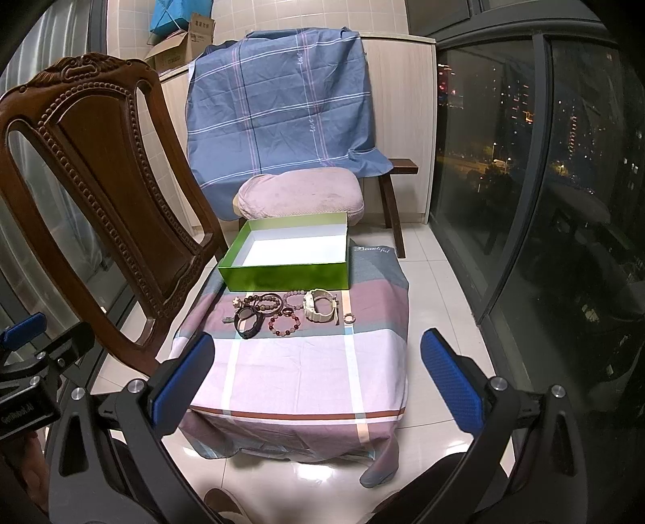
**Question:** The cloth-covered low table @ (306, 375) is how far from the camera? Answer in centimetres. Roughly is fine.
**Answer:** It's about 37 centimetres away.

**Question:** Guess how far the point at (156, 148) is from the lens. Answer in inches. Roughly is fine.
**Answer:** About 45 inches.

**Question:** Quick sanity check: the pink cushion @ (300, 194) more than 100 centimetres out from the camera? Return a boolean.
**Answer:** false

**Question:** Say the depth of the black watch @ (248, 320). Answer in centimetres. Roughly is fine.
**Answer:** Its depth is about 47 centimetres.

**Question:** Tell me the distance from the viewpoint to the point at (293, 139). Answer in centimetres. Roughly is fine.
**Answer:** 111 centimetres, roughly.

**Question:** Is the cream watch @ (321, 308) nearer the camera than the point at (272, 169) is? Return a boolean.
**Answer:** true

